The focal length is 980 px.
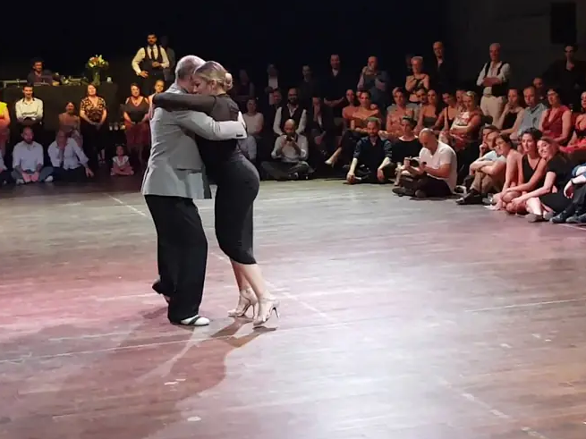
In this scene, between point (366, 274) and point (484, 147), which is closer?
point (366, 274)

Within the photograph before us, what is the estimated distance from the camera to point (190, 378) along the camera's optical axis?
370 centimetres

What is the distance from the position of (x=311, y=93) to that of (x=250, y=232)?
345 inches

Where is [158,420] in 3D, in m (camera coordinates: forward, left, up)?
(3.23, 0.45, -0.67)

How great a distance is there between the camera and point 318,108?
1268 cm

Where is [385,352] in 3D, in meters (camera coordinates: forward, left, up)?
(4.02, -0.38, -0.55)

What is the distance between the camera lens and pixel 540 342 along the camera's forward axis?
13.5 ft

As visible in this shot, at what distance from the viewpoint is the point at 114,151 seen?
13210 mm

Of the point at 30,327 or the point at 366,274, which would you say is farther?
the point at 366,274

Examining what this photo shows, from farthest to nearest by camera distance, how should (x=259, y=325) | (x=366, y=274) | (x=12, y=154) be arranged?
(x=12, y=154) → (x=366, y=274) → (x=259, y=325)

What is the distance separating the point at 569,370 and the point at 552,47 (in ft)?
31.7

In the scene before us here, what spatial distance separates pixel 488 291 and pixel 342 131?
761cm

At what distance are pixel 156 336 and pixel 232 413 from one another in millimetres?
1143

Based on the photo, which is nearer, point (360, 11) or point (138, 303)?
point (138, 303)

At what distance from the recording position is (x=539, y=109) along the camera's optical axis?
1008cm

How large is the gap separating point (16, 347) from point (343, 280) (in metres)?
1.98

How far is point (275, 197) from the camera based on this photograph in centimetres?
982

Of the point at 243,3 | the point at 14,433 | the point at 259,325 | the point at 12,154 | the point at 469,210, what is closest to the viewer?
the point at 14,433

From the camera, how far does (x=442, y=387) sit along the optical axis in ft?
11.6

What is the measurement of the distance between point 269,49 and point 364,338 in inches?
434

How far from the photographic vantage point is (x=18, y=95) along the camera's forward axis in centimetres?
1285

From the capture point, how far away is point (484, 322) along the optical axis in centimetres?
449

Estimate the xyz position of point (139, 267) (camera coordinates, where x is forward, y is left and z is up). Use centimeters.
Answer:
(602, 96, -30)
